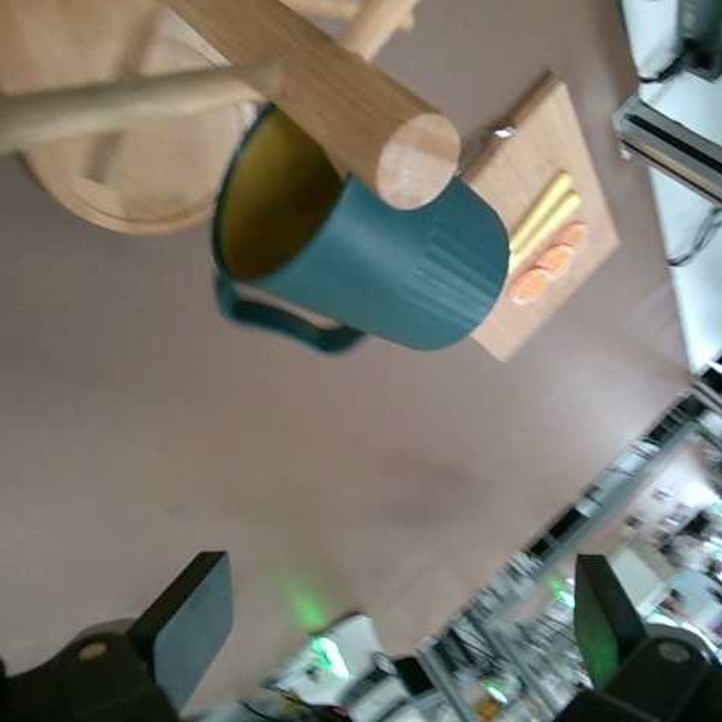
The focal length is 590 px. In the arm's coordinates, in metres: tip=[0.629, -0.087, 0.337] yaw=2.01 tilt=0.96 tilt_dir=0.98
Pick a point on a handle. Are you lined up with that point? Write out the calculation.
Handle: pixel (245, 312)
Where the gripper would land if it went straight down: (75, 124)
Error right in the image: about 0.010 m
Error up in the image: about 0.013 m (as if seen from straight overhead; perspective puts the point's pixel below the landing spot)
Image right, in the arm's axes = (cos(yaw), sin(yaw)) = (cos(2.01), sin(2.01)) = (-0.425, 0.905)
Image up, in the arm's axes = (-sin(yaw), cos(yaw)) = (-0.905, -0.425)
Move = error right * image right + error up * image up = 0.010 * (-0.425, 0.905) + 0.013 * (-0.905, -0.425) = (-0.016, 0.004) m
Target = tip + move = (0.629, -0.087) + (-0.016, 0.004) = (0.613, -0.083) m
Distance to move = sqrt((-0.016)^2 + 0.004^2) = 0.016 m
Lined up (within 0.02 m)? 0.016 < 0.02, so yes
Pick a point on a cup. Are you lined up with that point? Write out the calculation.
Cup: pixel (393, 279)
Where the gripper would land if it went straight down: (75, 124)
Error right in the image: about 0.047 m
Error up in the image: about 0.042 m (as if seen from straight overhead; perspective puts the point's pixel below the landing spot)
Image right, in the arm's axes = (cos(yaw), sin(yaw)) = (cos(2.01), sin(2.01)) = (-0.425, 0.905)
Image up, in the arm's axes = (-sin(yaw), cos(yaw)) = (-0.905, -0.425)
Move = error right * image right + error up * image up = 0.047 * (-0.425, 0.905) + 0.042 * (-0.905, -0.425) = (-0.058, 0.025) m
Target = tip + move = (0.629, -0.087) + (-0.058, 0.025) = (0.571, -0.062) m
Distance to move = sqrt((-0.058)^2 + 0.025^2) = 0.063 m
Lined up (within 0.02 m)? 0.063 >= 0.02, so no
